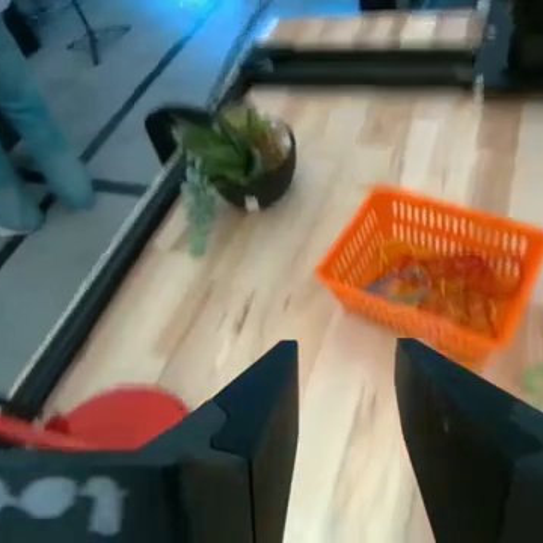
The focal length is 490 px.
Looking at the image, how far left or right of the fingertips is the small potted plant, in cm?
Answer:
7.6 cm left, roughly.
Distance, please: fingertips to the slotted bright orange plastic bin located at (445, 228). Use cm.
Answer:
About 33.8 cm straight-line.
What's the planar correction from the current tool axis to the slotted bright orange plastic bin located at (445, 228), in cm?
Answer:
Move the gripper 10.9 cm right and 5.0 cm down.
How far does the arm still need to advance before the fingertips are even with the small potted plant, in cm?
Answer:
37.4 cm more.
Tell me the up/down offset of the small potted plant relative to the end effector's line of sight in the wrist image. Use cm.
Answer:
Offset is 1.6 cm up.
